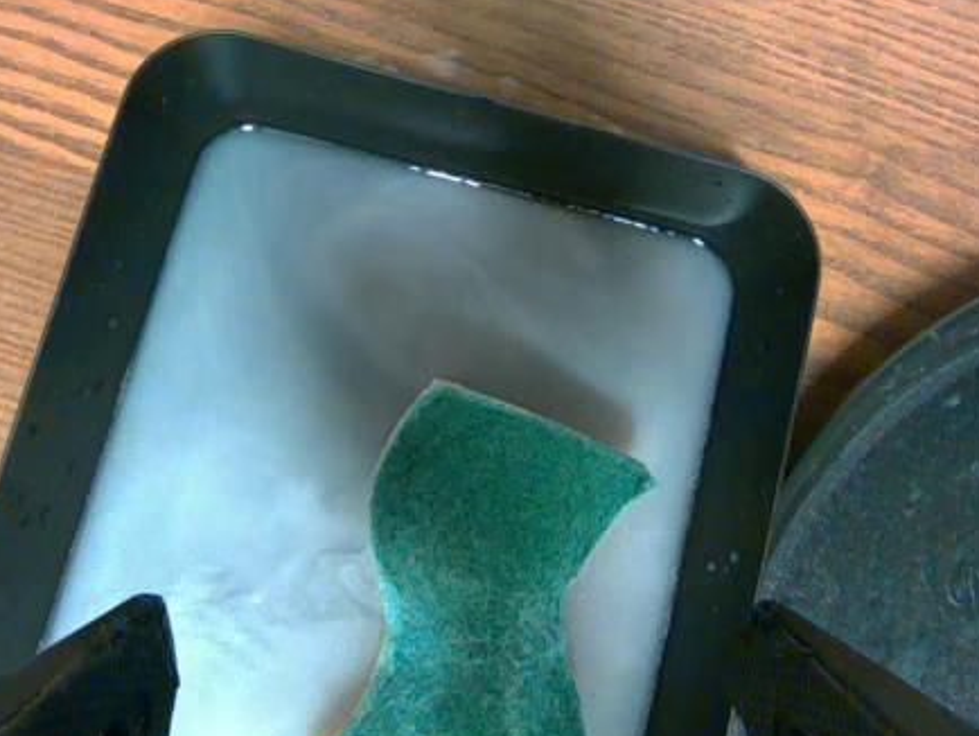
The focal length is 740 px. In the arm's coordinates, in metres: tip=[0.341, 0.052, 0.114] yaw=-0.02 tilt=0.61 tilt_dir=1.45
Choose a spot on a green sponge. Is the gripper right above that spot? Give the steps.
Green sponge: at (499, 497)
Where the gripper would land: (425, 565)
Error right in the image ≈ 0.019 m
Error up in the image ≈ 0.017 m
Image right, in the arm's axes = (cos(yaw), sin(yaw)) = (cos(-0.02), sin(-0.02)) = (1.000, -0.020)
Image up, in the arm's axes = (-sin(yaw), cos(yaw)) = (0.020, 1.000)
Move = error right × image right + error up × image up = 0.019 × (1.000, -0.020) + 0.017 × (0.020, 1.000) = (0.019, 0.017) m
Target = tip + move = (0.341, 0.052) + (0.019, 0.017) = (0.360, 0.069) m
Distance to move = √(0.019² + 0.017²) = 0.025 m
Lined up (within 0.02 m)? 0.025 ≥ 0.02, so no
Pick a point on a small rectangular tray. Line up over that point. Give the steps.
Small rectangular tray: at (228, 82)
Where the gripper would land: (425, 565)
Error right in the image ≈ -0.058 m
Error up in the image ≈ 0.132 m
Image right, in the arm's axes = (cos(yaw), sin(yaw)) = (cos(-0.02), sin(-0.02)) = (1.000, -0.020)
Image up, in the arm's axes = (-sin(yaw), cos(yaw)) = (0.020, 1.000)
Move = error right × image right + error up × image up = -0.058 × (1.000, -0.020) + 0.132 × (0.020, 1.000) = (-0.055, 0.133) m
Target = tip + move = (0.341, 0.052) + (-0.055, 0.133) = (0.286, 0.185) m
Distance to move = √((-0.055)² + 0.133²) = 0.144 m
Lined up already (within 0.02 m)? 0.144 ≥ 0.02, so no
